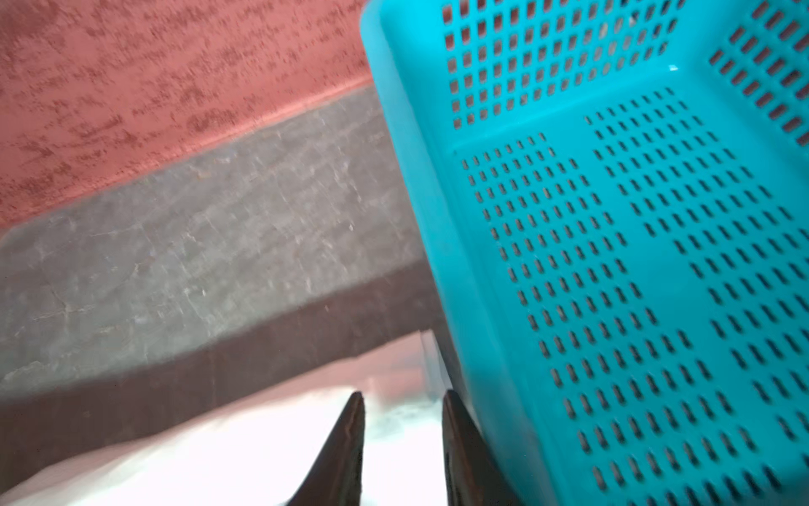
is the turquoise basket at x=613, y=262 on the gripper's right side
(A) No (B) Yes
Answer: (B) Yes
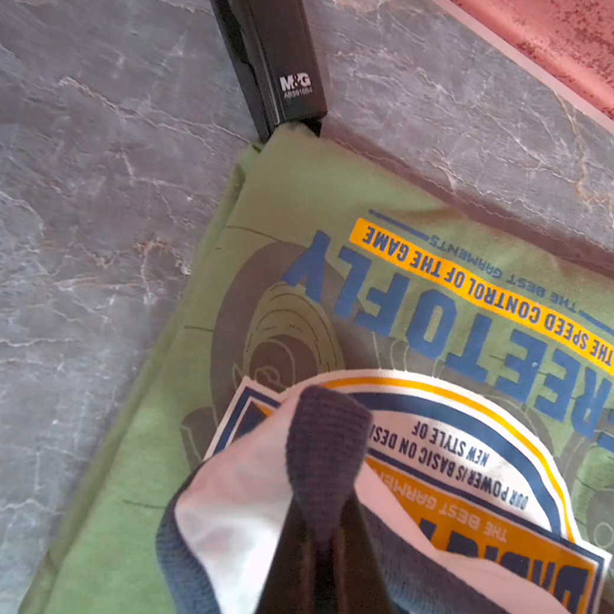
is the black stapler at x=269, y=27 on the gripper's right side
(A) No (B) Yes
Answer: (A) No
